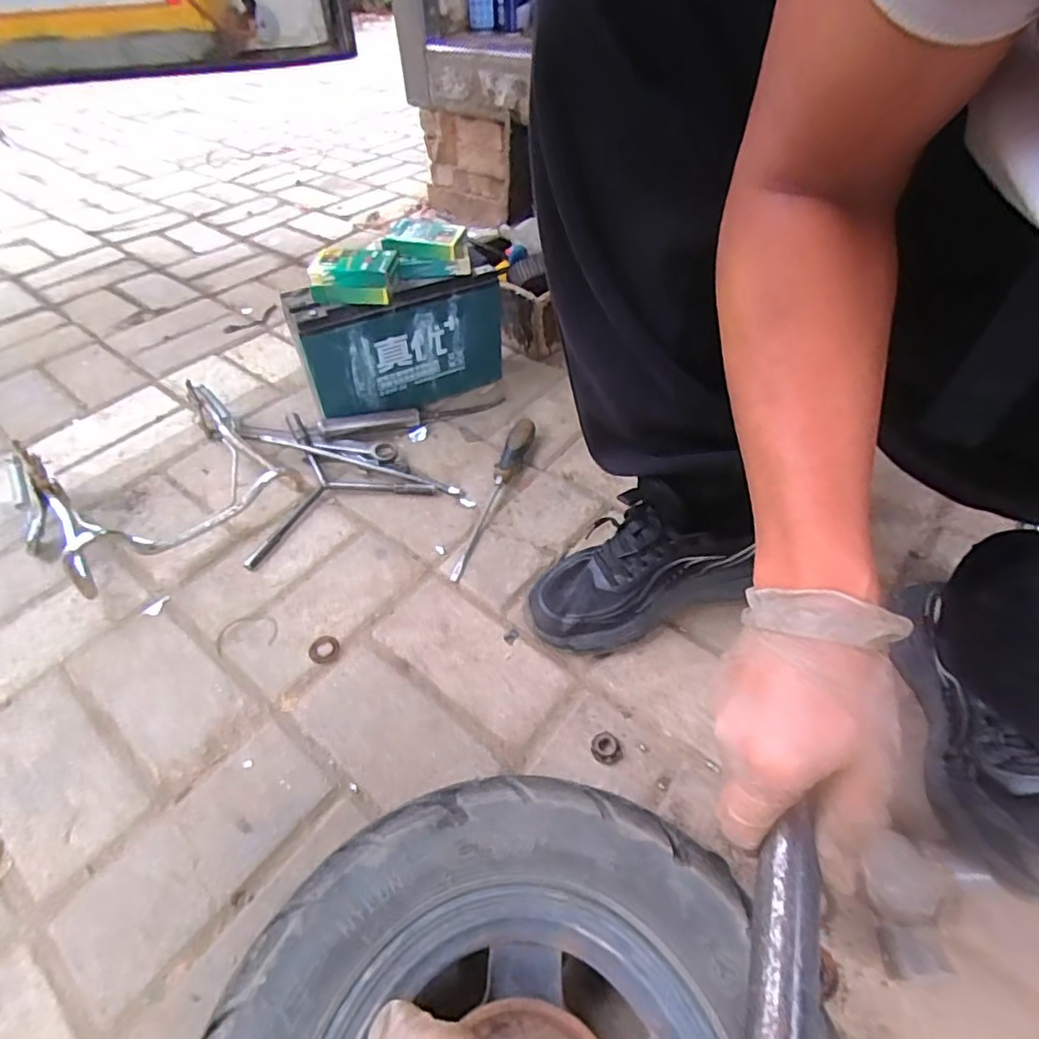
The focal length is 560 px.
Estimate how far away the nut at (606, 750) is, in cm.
47.3
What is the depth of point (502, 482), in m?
0.647
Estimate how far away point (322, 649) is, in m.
0.537
